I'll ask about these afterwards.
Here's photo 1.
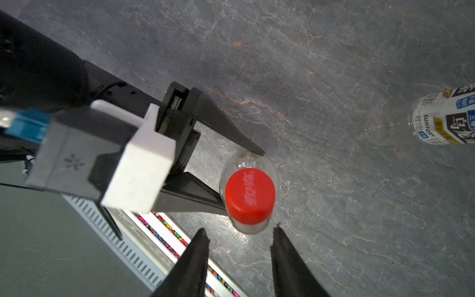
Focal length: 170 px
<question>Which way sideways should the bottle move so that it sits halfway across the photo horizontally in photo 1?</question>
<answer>left</answer>
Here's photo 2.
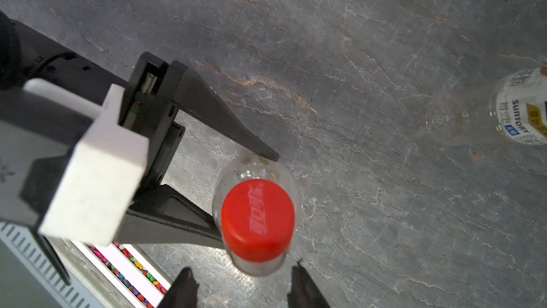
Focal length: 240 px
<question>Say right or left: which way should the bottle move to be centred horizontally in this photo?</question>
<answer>left</answer>
